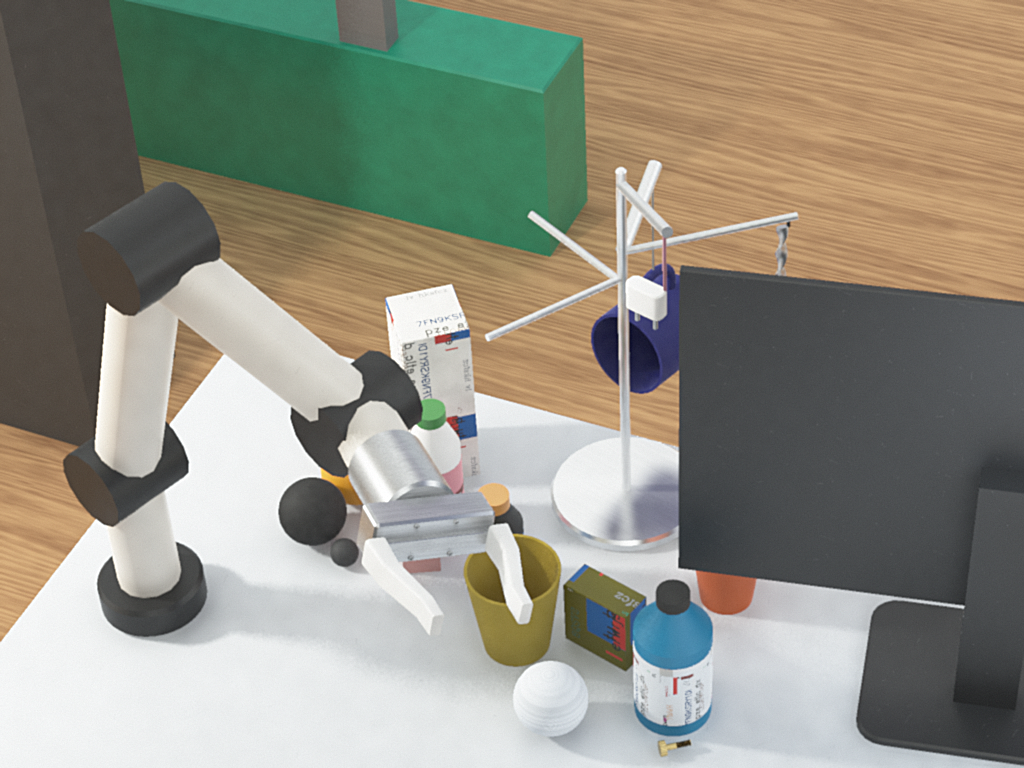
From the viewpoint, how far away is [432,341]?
2268mm

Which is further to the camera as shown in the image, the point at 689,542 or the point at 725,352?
the point at 689,542

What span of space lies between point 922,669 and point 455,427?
0.509 metres

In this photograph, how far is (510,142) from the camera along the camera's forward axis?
3992 millimetres

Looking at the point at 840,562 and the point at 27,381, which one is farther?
the point at 27,381

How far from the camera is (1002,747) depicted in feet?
6.912

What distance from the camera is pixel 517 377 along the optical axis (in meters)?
3.909

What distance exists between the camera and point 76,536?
3687 millimetres

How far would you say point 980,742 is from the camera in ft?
6.929

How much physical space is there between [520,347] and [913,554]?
1.932m

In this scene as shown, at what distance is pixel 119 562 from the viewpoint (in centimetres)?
222.9

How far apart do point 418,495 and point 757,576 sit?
36.7 centimetres

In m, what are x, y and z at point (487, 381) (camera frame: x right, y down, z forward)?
(-0.040, -0.004, 3.905)

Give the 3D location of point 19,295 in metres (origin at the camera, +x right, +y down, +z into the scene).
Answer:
(-0.746, -0.134, 3.639)

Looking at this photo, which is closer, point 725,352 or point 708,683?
point 725,352

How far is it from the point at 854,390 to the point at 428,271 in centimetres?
220.9

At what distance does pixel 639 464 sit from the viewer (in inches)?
93.75
